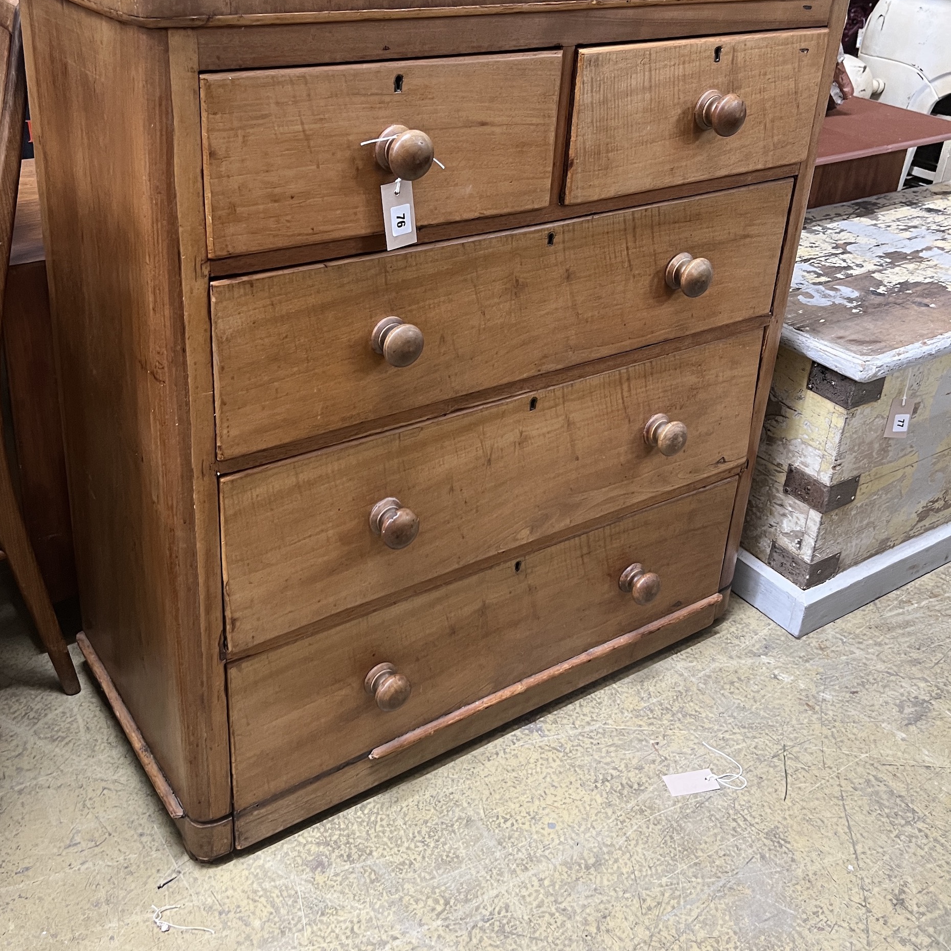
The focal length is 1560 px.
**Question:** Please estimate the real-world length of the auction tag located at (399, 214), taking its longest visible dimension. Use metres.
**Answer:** 0.07

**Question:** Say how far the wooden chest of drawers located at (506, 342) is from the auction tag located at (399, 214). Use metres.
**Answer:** 0.25

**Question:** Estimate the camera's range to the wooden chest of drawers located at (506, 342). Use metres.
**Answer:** 1.85

